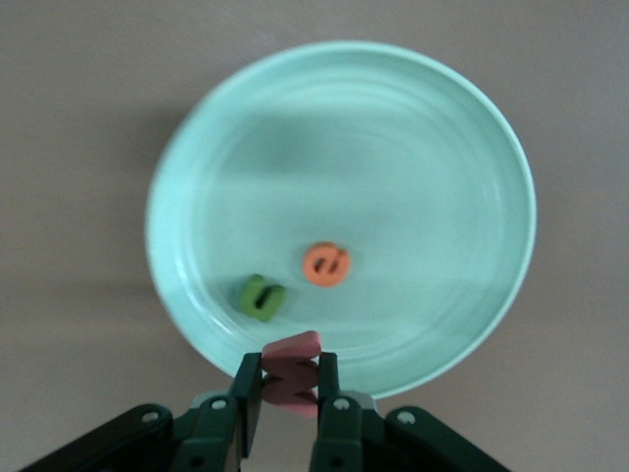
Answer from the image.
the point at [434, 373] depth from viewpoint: 22.7 cm
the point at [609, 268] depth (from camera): 23.6 cm
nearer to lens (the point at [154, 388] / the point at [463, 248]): the point at [463, 248]
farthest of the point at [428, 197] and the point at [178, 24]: the point at [428, 197]
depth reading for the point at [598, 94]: 19.8 cm
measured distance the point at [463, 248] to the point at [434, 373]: 7.7 cm
